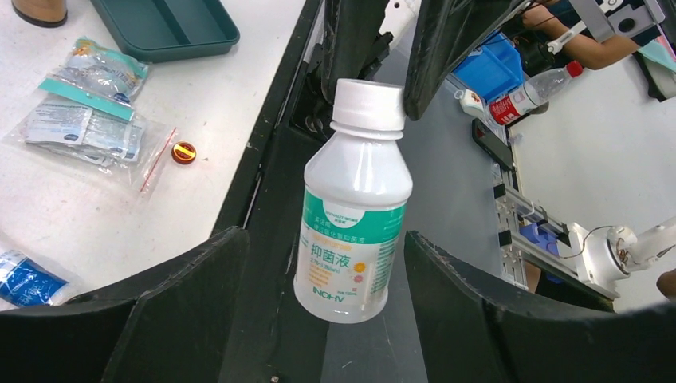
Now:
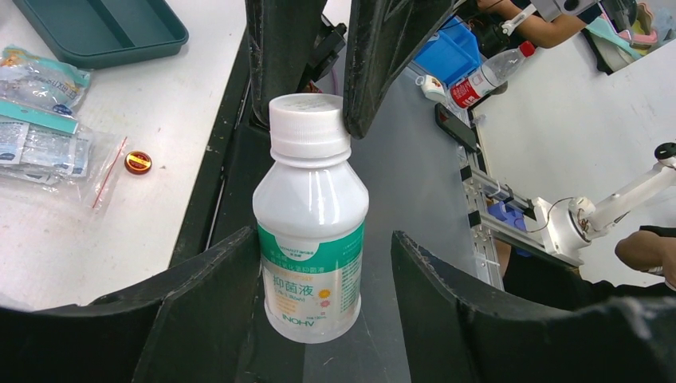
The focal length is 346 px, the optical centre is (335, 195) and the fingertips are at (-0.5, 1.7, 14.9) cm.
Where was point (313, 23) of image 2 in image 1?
[377, 19]
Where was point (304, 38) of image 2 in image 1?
[368, 31]
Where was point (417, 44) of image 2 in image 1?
[473, 41]
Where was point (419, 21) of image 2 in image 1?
[476, 21]
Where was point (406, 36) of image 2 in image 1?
[464, 32]
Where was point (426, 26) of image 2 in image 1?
[482, 26]
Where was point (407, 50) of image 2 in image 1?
[464, 45]
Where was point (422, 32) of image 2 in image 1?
[479, 31]
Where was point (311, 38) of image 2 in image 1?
[372, 33]
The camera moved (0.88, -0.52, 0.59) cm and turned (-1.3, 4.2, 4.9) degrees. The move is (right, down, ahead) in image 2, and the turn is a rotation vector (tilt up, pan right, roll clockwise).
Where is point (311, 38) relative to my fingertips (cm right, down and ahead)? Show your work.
Same point in image 1: (372, 33)
Lens distortion: small
Without the rotation = (372, 33) rotated by (1.3, -4.2, -4.9) degrees = (332, 22)
Parallax in x = 332 - 311 = 21 px
Pixels from centre = 332 - 335 = -3 px
Depth = (focal length * move right - pixels from centre * move ahead) / parallax = (346 * 0.88 - (-3) * 0.59) / 21 = (304.48 - (-1.77)) / 21 = 306.25 / 21 = 14.6 cm
Right of the camera = (x - centre x) * depth / focal length = (311 - 335) * 14.6 / 346 = -1.0 cm
Down from the camera = (y - centre y) * depth / focal length = (38 - 195) * 14.6 / 346 = -6.6 cm
Offset = (right, down, depth) - fingertips = (-1.0, -6.6, 14.6) - (-0.5, 1.7, 14.9) = (-0.5, -8.3, -0.3) cm
Would closing now pinch that exact spot? no
